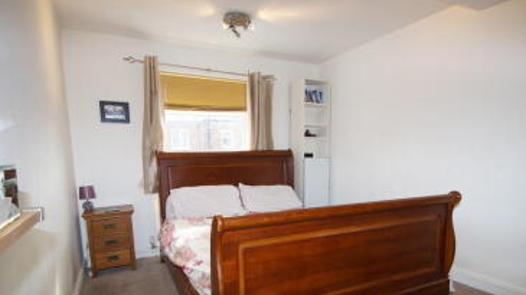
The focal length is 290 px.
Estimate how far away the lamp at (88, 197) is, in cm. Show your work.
Edge pixels: (86, 185), (88, 212)
True size ≈ 26.6 cm
Apparent size = √((88 − 86)² + (212 − 185)²) = 27 px
Distance = focal length × true size / apparent size = 290 × 26.6 / 27 = 285.7 cm
